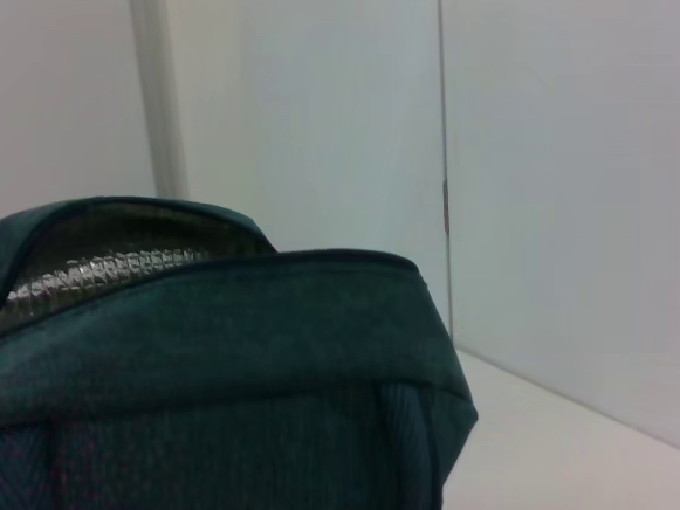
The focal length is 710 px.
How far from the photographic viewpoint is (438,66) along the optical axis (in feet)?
1.789

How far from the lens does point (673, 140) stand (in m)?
0.394

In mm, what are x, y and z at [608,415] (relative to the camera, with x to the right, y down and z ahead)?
(180, 109, 481)

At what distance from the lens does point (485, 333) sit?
57.1 centimetres

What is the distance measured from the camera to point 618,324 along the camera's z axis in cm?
45.4

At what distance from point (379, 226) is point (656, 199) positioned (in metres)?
0.294

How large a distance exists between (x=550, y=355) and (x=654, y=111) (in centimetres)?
19.1

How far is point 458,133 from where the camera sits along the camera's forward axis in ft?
1.776

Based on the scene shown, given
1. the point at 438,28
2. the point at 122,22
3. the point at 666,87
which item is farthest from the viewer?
the point at 122,22

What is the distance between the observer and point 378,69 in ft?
2.025

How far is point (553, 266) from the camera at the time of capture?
490mm

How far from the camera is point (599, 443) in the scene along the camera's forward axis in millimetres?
457

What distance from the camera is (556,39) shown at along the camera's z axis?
0.445 meters

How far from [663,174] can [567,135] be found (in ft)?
0.230

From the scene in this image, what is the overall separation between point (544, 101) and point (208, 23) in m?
0.621

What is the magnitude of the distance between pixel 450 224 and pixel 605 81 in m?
0.185

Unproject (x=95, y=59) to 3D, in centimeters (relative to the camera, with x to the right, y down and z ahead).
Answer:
(-44.6, -35.8, 130.8)

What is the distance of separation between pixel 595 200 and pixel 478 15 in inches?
6.14

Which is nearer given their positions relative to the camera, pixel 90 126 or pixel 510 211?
pixel 510 211

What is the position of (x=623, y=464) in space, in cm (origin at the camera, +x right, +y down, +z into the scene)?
(17.1, 12.7, 43.2)

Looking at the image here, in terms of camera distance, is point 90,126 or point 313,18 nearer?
point 313,18

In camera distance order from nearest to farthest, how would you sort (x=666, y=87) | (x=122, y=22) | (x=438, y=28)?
(x=666, y=87)
(x=438, y=28)
(x=122, y=22)

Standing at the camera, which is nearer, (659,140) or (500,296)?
(659,140)
